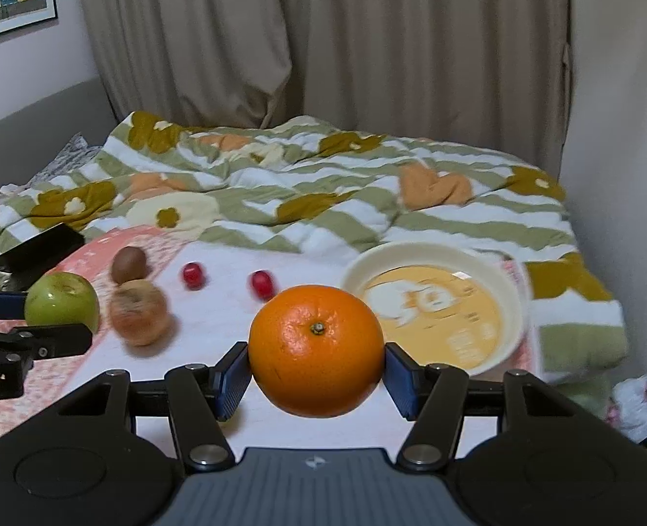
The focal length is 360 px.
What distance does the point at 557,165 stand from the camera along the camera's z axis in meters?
1.184

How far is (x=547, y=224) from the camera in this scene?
31.16 inches

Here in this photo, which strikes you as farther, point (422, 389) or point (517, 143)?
point (517, 143)

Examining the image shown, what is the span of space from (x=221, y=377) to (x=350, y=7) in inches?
58.92

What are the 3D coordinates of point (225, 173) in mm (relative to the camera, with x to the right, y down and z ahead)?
(-309, -286, 1108)

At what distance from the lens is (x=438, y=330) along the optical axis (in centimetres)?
36.0

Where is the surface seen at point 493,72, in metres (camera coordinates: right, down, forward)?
(0.679, -0.751, 1.187)

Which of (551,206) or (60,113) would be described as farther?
(60,113)

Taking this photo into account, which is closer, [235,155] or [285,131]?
[235,155]

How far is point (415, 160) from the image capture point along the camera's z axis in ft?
3.487

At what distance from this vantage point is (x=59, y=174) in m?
1.173

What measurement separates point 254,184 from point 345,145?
0.412 metres

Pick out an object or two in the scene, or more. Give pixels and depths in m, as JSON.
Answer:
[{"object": "cream bowl", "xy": [436, 312], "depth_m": 0.379}, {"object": "reddish apple", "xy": [141, 317], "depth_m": 0.337}]

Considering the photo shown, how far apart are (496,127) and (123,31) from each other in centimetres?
176.9

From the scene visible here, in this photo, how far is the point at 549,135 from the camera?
115.9 centimetres

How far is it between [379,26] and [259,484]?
1503 millimetres

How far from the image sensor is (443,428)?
0.067 metres

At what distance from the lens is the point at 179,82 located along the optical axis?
1404 mm
